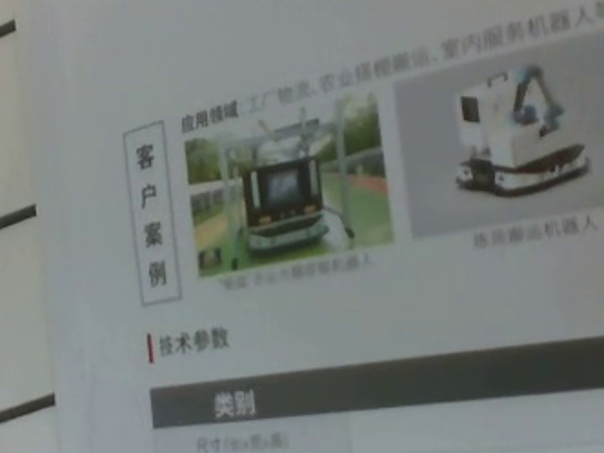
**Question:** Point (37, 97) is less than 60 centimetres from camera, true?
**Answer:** Yes.

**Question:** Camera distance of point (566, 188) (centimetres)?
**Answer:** In this image, the depth of point (566, 188) is roughly 20.7 centimetres.

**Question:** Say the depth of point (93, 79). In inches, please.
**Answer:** Point (93, 79) sits 9.7 inches from the camera.

